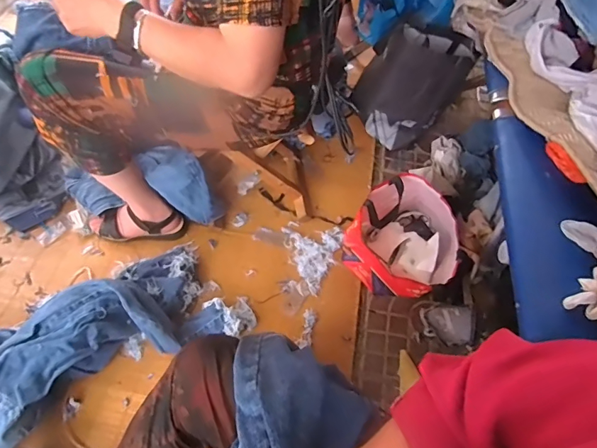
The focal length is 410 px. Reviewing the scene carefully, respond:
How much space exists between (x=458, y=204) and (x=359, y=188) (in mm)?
306

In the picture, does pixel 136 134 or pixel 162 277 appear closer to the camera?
pixel 136 134

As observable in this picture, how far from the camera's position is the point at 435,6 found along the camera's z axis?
3.759 ft

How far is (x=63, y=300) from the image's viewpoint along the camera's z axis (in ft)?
2.840

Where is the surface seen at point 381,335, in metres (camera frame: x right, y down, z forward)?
(0.190, 0.257, 0.949)

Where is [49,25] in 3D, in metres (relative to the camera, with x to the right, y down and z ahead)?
(-0.448, -0.356, 0.741)

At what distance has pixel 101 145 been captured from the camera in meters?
0.813

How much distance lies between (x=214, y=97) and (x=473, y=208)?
72.0 cm

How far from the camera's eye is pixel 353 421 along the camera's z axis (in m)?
0.506

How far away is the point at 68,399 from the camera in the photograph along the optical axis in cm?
84.4

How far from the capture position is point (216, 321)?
90.9 centimetres

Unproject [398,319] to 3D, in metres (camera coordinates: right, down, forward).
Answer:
(0.236, 0.225, 0.970)

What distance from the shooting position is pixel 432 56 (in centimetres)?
105.1

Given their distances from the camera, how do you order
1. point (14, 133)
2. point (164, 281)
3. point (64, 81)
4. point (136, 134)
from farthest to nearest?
point (14, 133)
point (164, 281)
point (136, 134)
point (64, 81)

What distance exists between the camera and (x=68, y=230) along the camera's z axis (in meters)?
1.077

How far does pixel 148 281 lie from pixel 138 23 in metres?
0.554

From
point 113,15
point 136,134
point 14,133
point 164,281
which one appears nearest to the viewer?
point 113,15

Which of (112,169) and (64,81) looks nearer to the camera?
(64,81)

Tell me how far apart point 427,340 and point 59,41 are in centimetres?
95.7

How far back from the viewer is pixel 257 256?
104.8 centimetres

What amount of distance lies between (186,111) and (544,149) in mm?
650

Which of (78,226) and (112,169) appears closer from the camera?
(112,169)

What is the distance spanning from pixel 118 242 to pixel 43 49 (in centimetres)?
48.9
